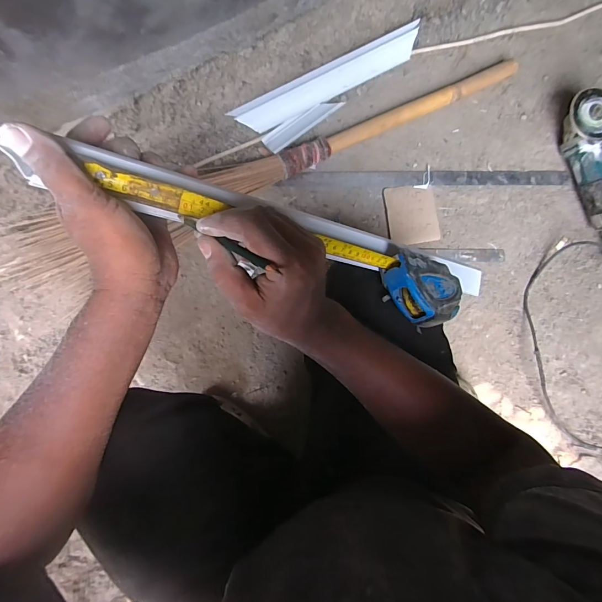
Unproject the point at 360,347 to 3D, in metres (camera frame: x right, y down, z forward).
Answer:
(0.057, 0.044, 0.345)

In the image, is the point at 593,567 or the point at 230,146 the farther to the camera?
the point at 230,146

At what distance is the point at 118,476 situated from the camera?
35.8 cm

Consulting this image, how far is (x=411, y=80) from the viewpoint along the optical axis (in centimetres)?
74.3

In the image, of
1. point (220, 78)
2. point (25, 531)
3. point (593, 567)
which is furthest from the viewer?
point (220, 78)

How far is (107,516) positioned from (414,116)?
0.79 meters

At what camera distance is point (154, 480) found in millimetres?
364

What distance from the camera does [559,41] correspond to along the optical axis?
0.74 meters

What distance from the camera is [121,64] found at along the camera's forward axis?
48.8cm

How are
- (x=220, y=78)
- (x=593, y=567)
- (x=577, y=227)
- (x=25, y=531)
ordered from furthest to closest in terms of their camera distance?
1. (x=577, y=227)
2. (x=220, y=78)
3. (x=25, y=531)
4. (x=593, y=567)

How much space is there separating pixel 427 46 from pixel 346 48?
189 mm

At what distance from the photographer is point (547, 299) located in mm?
744

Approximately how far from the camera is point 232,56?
23.36 inches

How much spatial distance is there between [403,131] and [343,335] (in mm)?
593

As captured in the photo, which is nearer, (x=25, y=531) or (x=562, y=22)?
(x=25, y=531)

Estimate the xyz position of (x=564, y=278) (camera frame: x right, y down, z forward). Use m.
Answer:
(0.555, -0.047, 0.742)

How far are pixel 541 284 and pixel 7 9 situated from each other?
919mm

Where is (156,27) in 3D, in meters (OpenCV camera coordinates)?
(-0.184, -0.350, 0.461)

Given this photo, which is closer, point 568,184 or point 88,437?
point 88,437

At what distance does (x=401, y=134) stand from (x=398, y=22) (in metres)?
0.21

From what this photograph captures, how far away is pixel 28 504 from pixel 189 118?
0.64 m

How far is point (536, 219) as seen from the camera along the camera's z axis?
746mm

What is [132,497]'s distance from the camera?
1.169 feet
